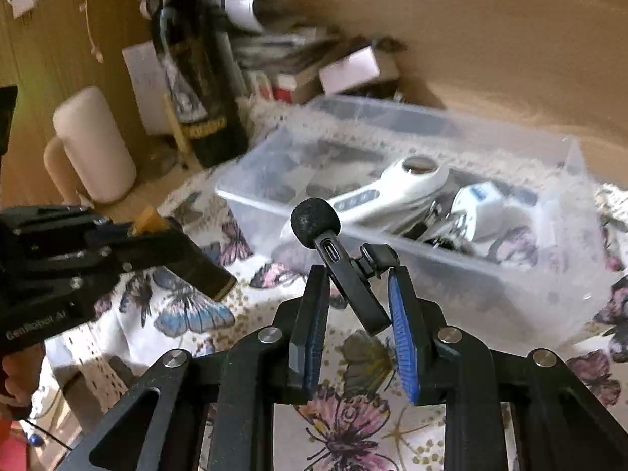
> After applying np.flipud to the image, which would appear lower, the dark wine bottle at 205,110 or the black ball?
[A] the black ball
[B] the dark wine bottle
B
> Making a collage where they overlap and the real depth order is kept, which of the black ball or the cream cylinder at 103,160 goes in front?
[A] the black ball
[B] the cream cylinder
A
> To make the black ball bump the cream cylinder at 103,160 by a sideways shove, should the shove go rightward or leftward, as the camera sees it?
[A] rightward
[B] leftward
B
> Suppose the cream cylinder at 103,160 is dragged straight away from the black ball. Which way does it move in the camera's view, right or left?
[A] left
[B] right
A
> Would the black ball have a smaller row number than the dark wine bottle at 205,110 in an image array where row 0 is the top?
[A] no
[B] yes
A
> Is the sign of range_to(the black ball) minus range_to(the cream cylinder at 103,160) positive or negative?
[A] positive
[B] negative
B
